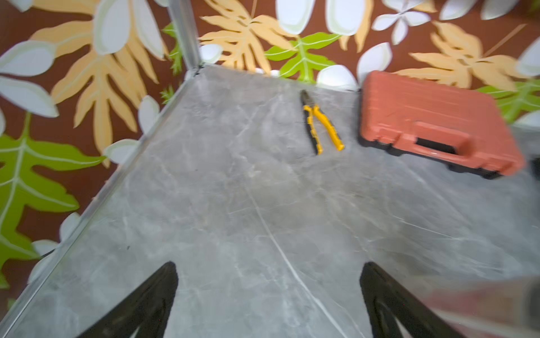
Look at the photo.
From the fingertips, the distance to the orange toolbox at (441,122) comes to 444 mm.
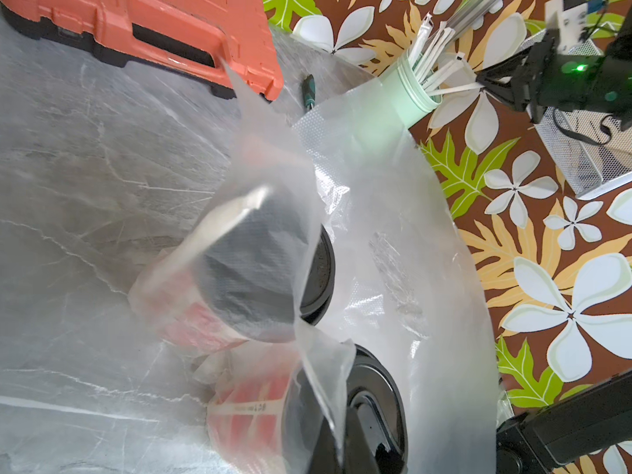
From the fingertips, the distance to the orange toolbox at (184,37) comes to 419 mm.
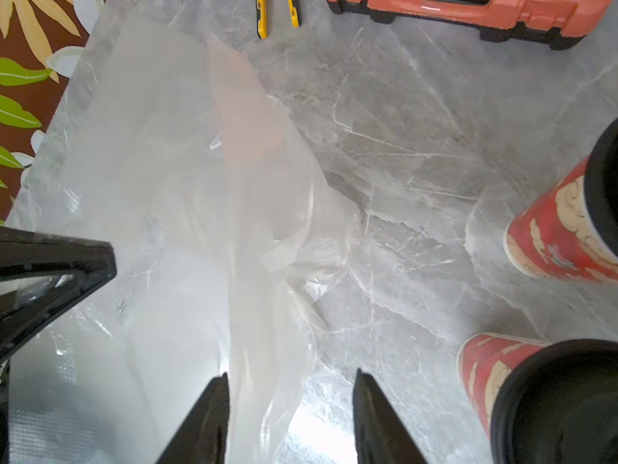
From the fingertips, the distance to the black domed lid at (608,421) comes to 125 mm.
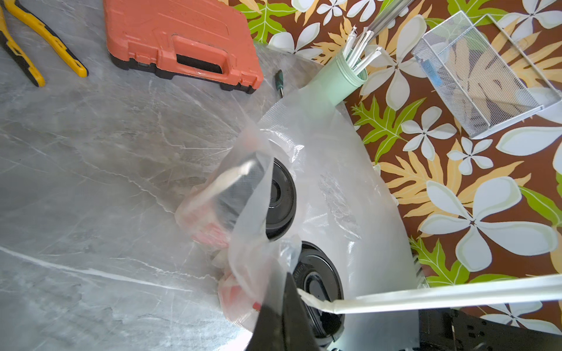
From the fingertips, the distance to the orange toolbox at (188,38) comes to 410 mm.
